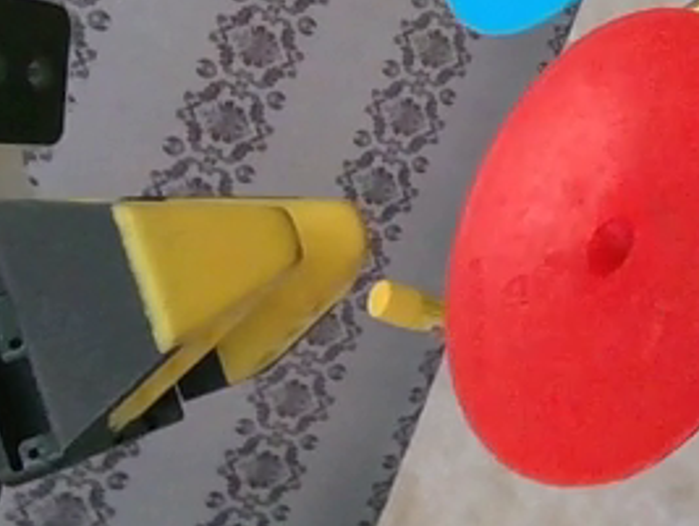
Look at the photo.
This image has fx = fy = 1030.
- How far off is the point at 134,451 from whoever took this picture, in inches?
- Close to 31.2 inches.
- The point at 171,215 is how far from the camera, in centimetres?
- 24.1 centimetres from the camera.
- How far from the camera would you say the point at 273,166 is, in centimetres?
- The depth is 79.1 centimetres.
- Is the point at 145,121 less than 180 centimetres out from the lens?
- Yes
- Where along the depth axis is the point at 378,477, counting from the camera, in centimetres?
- It's roughly 88.5 centimetres from the lens.
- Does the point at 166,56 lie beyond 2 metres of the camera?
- No
